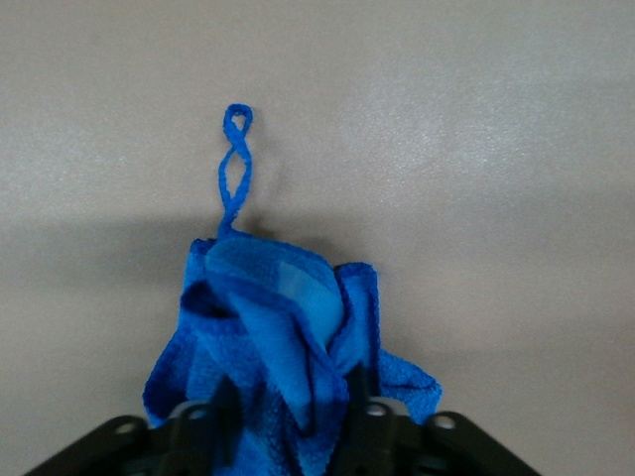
measured distance the cloth at (283, 313) to the spot at (232, 183)	6.9 cm
est. distance the spot at (614, 75) to the spot at (170, 380)	20.4 cm
viewer distance to the cloth at (283, 313)	10.9 cm
depth reading for the spot at (171, 102)	15.3 cm
distance from camera to the spot at (496, 279)	15.9 cm
the spot at (496, 279) to the spot at (531, 453) dist	8.1 cm
the spot at (232, 183) camera range	15.6 cm
viewer distance to the spot at (614, 75)	14.9 cm
